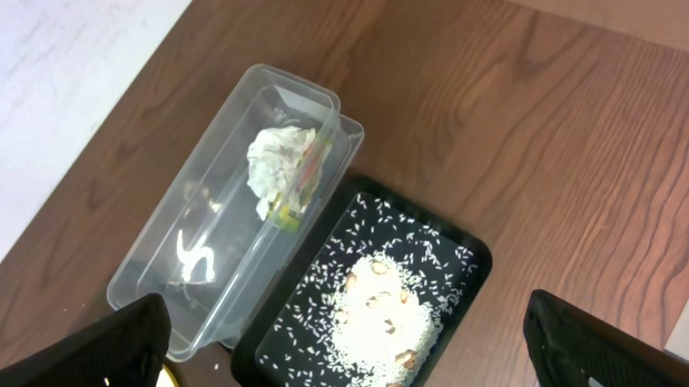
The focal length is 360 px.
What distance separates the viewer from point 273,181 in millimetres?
461

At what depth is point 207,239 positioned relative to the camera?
0.482 meters

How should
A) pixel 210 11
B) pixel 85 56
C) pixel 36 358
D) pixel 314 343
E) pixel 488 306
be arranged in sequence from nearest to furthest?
1. pixel 36 358
2. pixel 488 306
3. pixel 314 343
4. pixel 85 56
5. pixel 210 11

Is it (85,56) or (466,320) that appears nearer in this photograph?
(466,320)

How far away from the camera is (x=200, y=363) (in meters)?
0.448

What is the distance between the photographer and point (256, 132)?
47.5 centimetres

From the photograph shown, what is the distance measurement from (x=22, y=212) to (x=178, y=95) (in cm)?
31.7

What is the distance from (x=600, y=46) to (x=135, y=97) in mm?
690

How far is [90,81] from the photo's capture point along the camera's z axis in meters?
0.565

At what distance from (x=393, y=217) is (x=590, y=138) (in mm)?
239

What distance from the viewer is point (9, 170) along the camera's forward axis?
1.739ft

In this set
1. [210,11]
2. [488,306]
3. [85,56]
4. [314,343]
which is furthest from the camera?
[210,11]

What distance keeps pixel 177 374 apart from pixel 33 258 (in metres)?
0.330

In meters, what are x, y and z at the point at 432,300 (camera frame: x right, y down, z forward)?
(0.097, 0.119, 0.400)

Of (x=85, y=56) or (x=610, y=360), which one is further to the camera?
(x=85, y=56)

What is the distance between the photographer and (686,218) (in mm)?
366

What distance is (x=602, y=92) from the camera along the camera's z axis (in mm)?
420

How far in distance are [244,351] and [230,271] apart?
0.100 m

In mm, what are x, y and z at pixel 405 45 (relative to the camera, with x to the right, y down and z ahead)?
(85, -208, 503)

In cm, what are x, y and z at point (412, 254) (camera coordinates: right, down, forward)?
(7.8, 7.0, 41.9)

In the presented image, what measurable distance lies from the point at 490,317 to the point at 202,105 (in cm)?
50.1

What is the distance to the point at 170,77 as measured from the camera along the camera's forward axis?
0.601 metres
